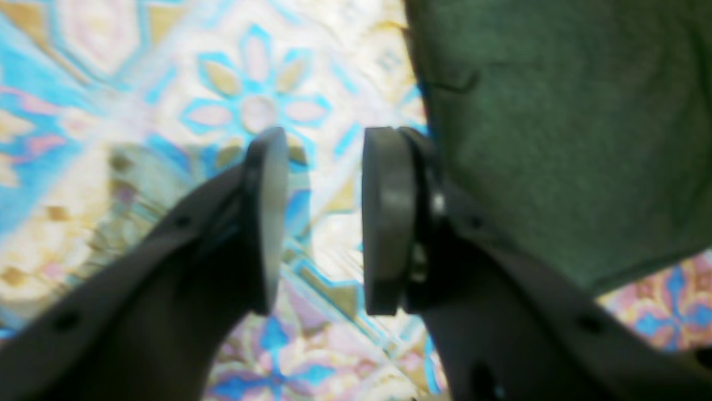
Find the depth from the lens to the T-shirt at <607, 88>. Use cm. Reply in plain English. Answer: 21.4 cm or so.
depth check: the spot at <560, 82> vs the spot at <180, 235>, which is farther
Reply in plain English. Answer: Farther: the spot at <560, 82>
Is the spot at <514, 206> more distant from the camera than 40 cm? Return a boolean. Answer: false
